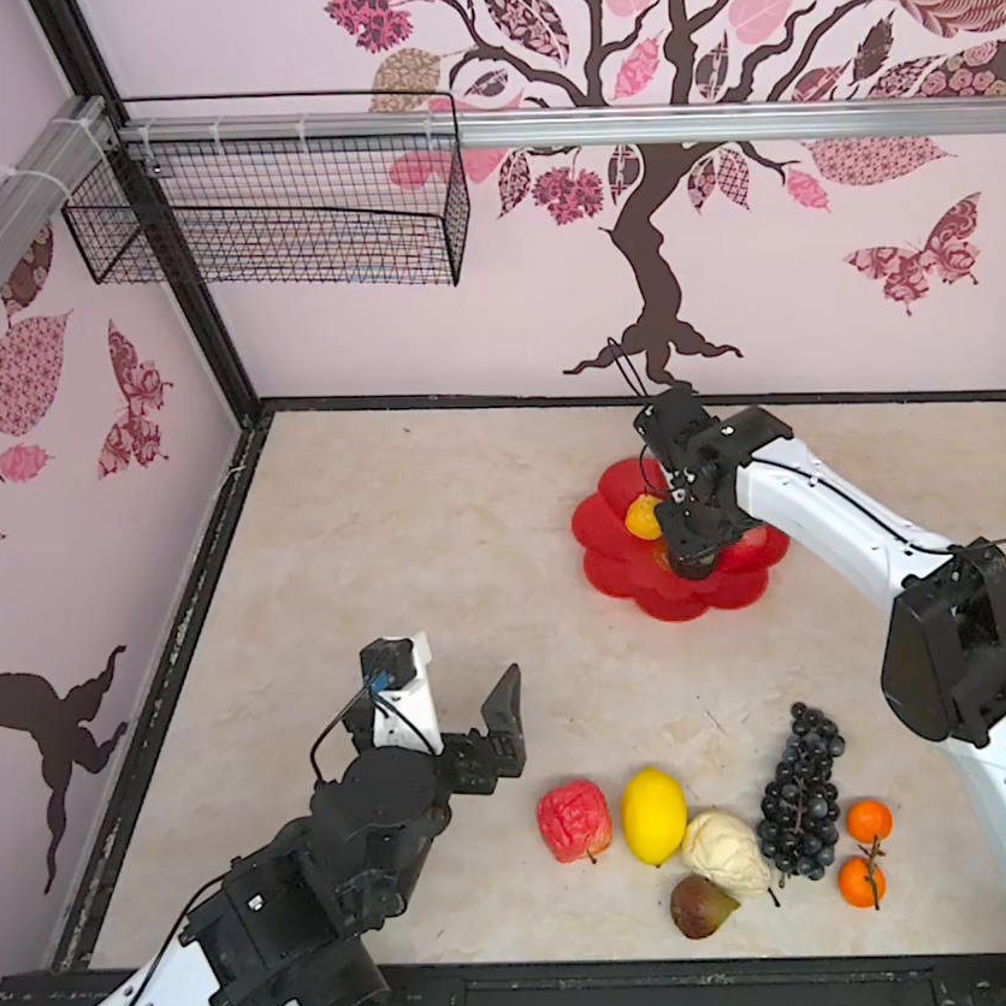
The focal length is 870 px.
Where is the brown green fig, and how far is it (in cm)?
(699, 906), 77.3 cm
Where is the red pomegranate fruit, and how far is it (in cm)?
(577, 820), 80.7 cm
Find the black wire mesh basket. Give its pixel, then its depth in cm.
(259, 184), 95.2 cm
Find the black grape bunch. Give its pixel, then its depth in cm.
(798, 811), 84.1 cm
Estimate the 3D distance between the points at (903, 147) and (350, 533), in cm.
80.9
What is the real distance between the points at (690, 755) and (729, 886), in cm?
14.5
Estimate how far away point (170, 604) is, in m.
1.082
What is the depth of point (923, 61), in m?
0.925
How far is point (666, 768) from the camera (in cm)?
90.8
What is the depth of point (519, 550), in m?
1.089
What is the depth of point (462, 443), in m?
1.202
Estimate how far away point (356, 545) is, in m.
1.090
